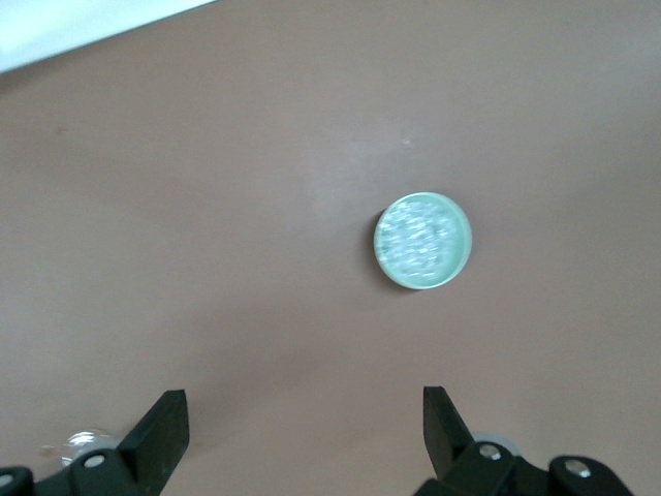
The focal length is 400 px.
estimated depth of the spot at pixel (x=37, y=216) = 55.1 centimetres
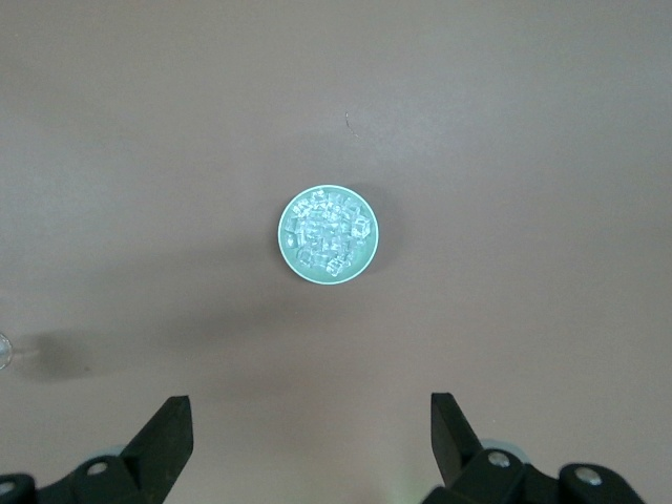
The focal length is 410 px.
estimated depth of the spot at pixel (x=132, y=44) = 54.6 centimetres
